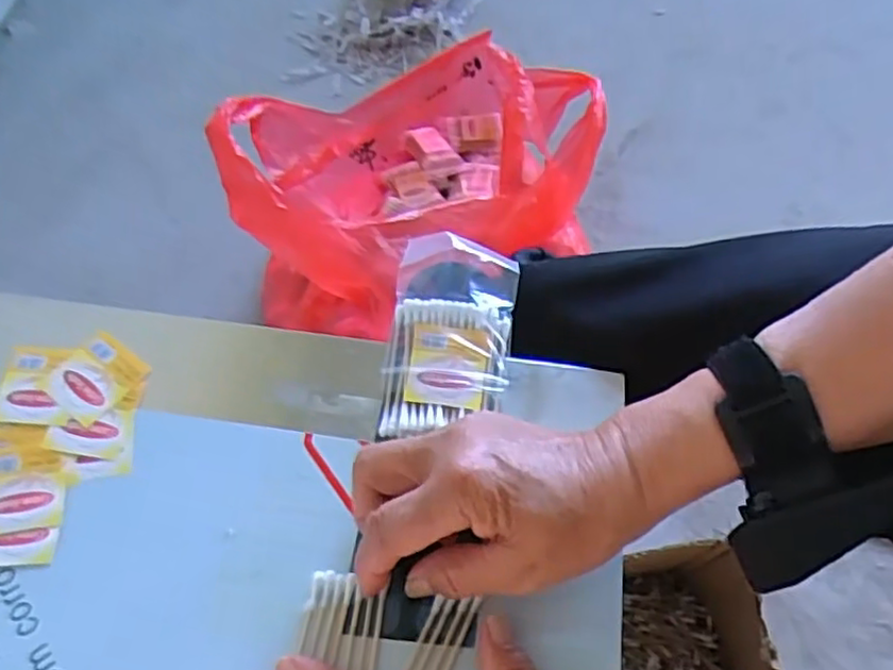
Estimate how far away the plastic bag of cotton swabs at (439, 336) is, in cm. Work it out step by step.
Edges: (445, 231), (415, 435)
Real size ≈ 11.1 cm
Size in the image = √((445 − 415)² + (435 − 231)²) = 206 px
Focal length ≈ 730 px
Depth = focal length × real size / size in the image = 730 × 11.1 / 206 = 39.3 cm
